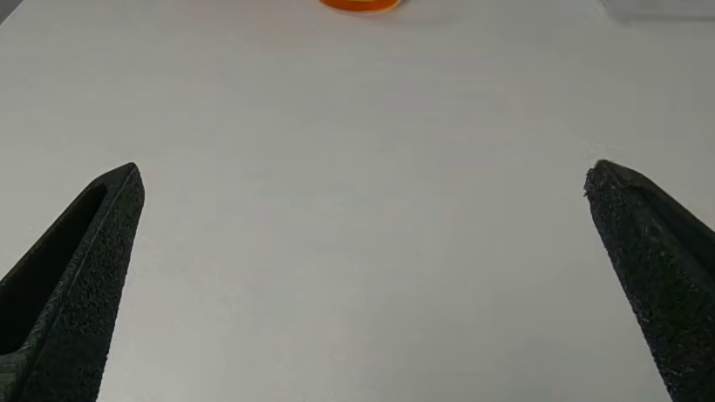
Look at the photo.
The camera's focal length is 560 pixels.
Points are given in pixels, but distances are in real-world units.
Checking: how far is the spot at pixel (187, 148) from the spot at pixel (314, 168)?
7.8 cm
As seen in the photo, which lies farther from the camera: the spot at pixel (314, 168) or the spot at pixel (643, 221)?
the spot at pixel (314, 168)
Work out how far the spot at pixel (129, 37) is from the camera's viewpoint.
41.5 cm
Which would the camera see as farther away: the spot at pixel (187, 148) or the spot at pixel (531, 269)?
the spot at pixel (187, 148)
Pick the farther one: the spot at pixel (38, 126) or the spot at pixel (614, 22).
the spot at pixel (614, 22)
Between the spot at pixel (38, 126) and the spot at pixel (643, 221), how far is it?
34.7 cm
